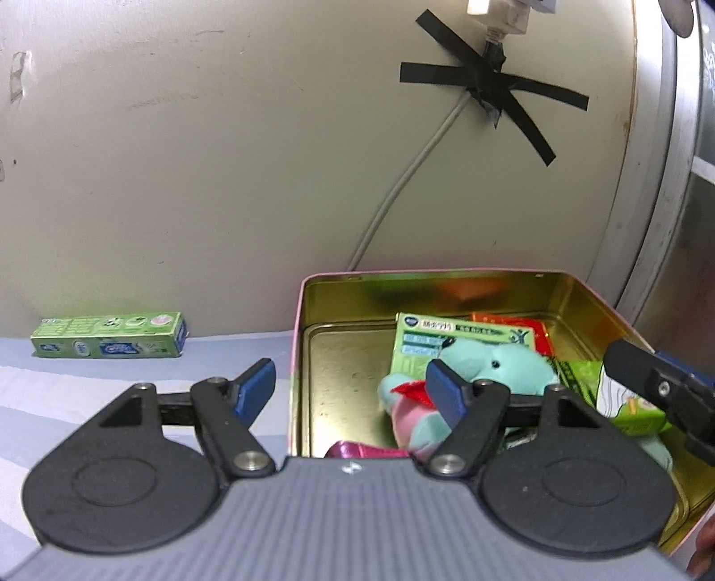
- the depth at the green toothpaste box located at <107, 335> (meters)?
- 0.240 m.
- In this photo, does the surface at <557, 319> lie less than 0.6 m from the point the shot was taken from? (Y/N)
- Y
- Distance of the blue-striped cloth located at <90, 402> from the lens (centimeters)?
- It's about 20.0 cm away.
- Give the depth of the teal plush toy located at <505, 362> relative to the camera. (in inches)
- Depth: 6.2 in.
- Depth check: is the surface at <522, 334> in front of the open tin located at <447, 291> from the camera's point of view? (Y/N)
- Y
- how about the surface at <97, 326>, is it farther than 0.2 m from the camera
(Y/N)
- Y
